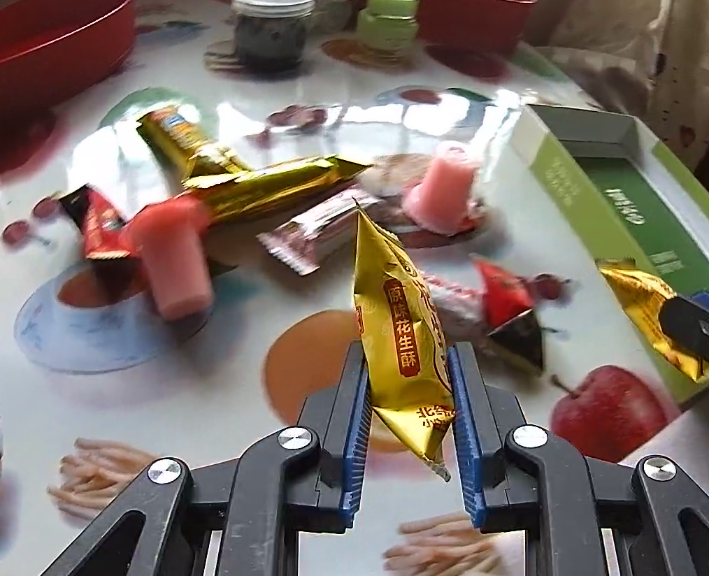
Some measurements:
What depth does the camera see the surface at (229,119) at in inches? Just the number.
11.0
From this vantage point, how far off is the surface at (335,258) in inches? Just the number.
8.8
Need depth of the surface at (452,482) from the camera. Answer in inches. Just the number.
6.5
What's the depth of the surface at (607,42) in this frame in inches? Just the number.
24.3
Which lies at the greater depth: the surface at (686,158) or the surface at (116,440)?
surface at (686,158)
